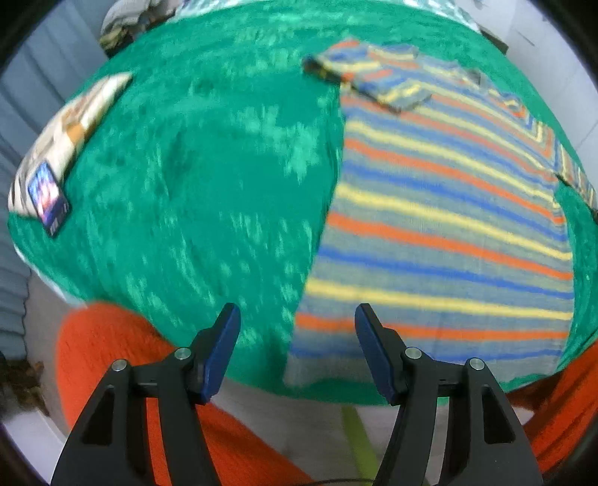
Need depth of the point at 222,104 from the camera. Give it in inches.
9.4 inches
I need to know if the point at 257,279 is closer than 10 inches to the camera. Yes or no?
yes
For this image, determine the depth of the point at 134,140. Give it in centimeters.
23.8 centimeters
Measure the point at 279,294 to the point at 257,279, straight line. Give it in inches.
0.8 inches
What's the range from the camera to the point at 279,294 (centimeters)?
16.7 centimeters
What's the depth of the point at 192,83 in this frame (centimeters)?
26.8 centimeters
